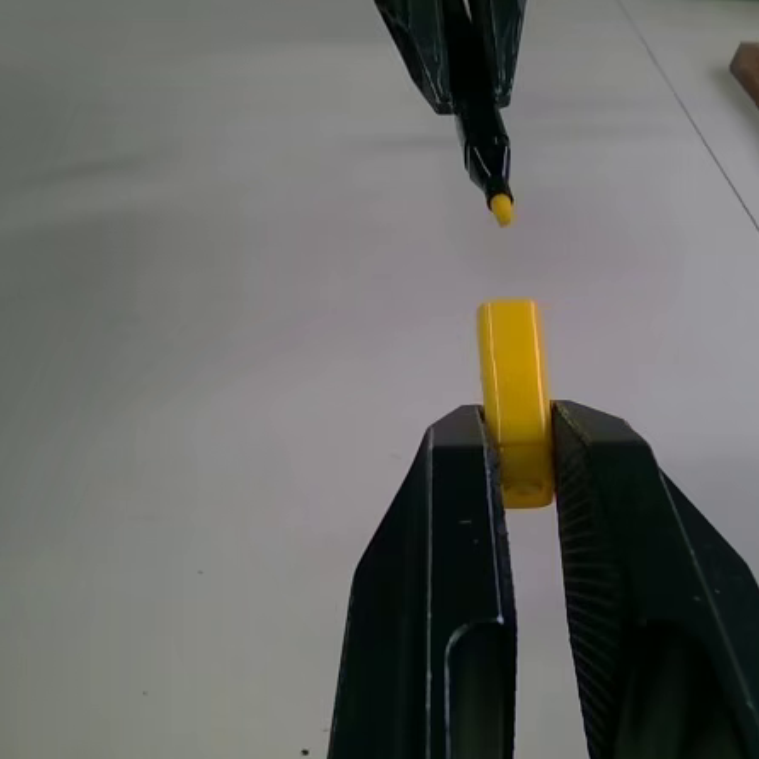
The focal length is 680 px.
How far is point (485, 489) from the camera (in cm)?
7.2
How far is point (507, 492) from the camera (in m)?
0.096
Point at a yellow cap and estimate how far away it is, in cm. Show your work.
Location: (513, 383)
Edges: (507, 299), (526, 508)
Size in pixels = √((526 - 507)² + (508 - 299)²) = 210 px
Actual size ≈ 3.2 cm
Distance = focal length · actual size / size in pixels = 680 · 3.2 / 210 = 10.4 cm
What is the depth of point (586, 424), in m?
0.085
